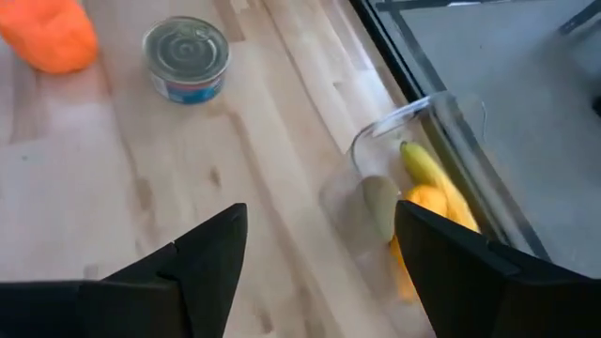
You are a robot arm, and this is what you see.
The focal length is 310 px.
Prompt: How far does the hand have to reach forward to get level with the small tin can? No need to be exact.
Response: 23 centimeters

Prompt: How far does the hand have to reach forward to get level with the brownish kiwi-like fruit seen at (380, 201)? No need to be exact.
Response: 16 centimeters

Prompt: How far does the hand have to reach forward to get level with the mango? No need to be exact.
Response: 18 centimeters

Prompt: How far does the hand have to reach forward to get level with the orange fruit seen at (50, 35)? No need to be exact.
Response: 20 centimeters

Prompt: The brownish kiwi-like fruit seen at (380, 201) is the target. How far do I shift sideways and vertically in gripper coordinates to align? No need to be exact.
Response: right by 7 centimeters and down by 8 centimeters

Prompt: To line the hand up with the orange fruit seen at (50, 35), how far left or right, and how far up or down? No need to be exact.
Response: left by 23 centimeters and up by 7 centimeters

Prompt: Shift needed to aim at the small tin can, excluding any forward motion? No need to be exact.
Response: left by 12 centimeters and up by 5 centimeters

